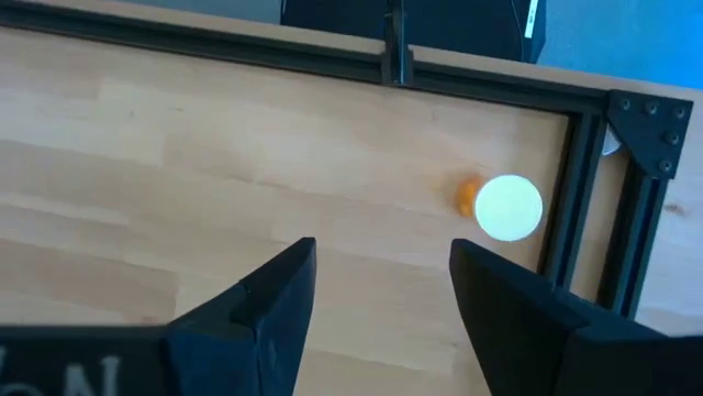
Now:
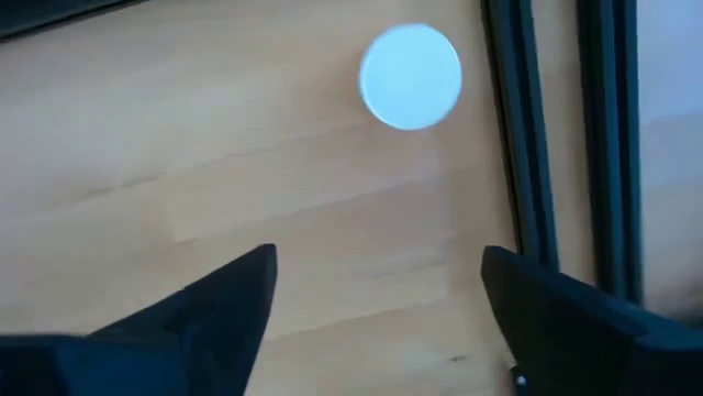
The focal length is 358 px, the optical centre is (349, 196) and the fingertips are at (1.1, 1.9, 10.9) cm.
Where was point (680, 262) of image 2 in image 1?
out of view
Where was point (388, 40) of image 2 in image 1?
[503, 180]
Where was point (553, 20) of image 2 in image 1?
[600, 208]
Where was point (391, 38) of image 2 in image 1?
[505, 179]
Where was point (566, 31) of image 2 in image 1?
[607, 219]
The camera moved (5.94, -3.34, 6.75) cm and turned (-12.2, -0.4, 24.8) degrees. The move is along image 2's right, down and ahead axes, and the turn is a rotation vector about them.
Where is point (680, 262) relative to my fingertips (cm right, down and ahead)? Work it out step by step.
In image 1: out of view, so can't triangulate
Depth ≈ 24.0 cm
Right of the camera ≈ 22.5 cm
Down from the camera ≈ 4.5 cm
Offset = (right, down, depth) − fingertips = (22.5, 4.5, 24.0) − (1.1, 1.9, 10.9) = (21.4, 2.6, 13.1) cm
Between the fingers? no
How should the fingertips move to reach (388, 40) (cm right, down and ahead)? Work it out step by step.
In image 1: (503, 180)
Lens distortion: small
Without the rotation = (503, 180) rotated by (12.2, 0.4, -24.8) degrees = (475, 35)
Shift in x = 475 − 388 = 87 px
Pixels from centre = 475 − 349 = 126 px
Depth = (focal length × move right − pixels from centre × move ahead) ÷ shift = (358 × 5.94 − 126 × 6.75) ÷ 87 = (2126.52 − 850.5) ÷ 87 = 1276.02 ÷ 87 = 14.7 cm
Right of the camera = (x − centre x) × depth ÷ focal length = (388 − 349) × 14.7 ÷ 358 = 1.6 cm
Down from the camera = (y − centre y) × depth ÷ focal length = (40 − 196) × 14.7 ÷ 358 = -6.4 cm
Offset = (right, down, depth) − fingertips = (1.6, -6.4, 14.7) − (1.1, 1.9, 10.9) = (0.5, -8.3, 3.8) cm
Between the fingers? no
